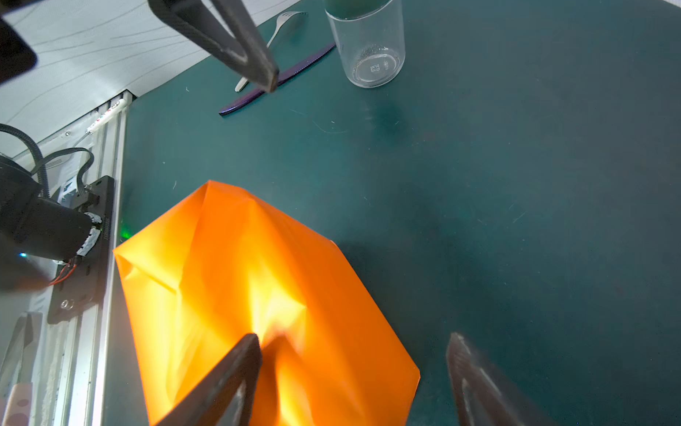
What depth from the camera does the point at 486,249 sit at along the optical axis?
0.222 m

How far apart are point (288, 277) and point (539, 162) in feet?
0.877

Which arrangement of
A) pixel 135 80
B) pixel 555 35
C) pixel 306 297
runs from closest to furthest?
pixel 306 297 → pixel 555 35 → pixel 135 80

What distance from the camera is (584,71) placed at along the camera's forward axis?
0.266 meters

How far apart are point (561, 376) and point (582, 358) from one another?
0.78 inches

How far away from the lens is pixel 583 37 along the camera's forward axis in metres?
0.283

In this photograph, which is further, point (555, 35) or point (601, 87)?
point (555, 35)

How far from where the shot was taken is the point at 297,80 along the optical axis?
1.299 feet

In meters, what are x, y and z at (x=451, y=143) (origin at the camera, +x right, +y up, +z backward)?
(0.126, 0.074, -0.275)

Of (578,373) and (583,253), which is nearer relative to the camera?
(578,373)

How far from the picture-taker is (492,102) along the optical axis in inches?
11.08

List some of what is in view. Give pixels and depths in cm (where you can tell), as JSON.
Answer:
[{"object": "empty glass", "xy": [367, 43]}, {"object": "purple knife", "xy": [304, 66], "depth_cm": 40.0}]

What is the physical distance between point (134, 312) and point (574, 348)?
278 mm

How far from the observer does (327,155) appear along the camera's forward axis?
316 mm

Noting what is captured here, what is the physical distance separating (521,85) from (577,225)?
164mm

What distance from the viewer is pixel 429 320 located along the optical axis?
21.2 cm

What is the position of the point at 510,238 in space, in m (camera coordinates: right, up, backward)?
(0.154, -0.021, -0.220)

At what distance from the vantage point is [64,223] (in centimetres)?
32.1
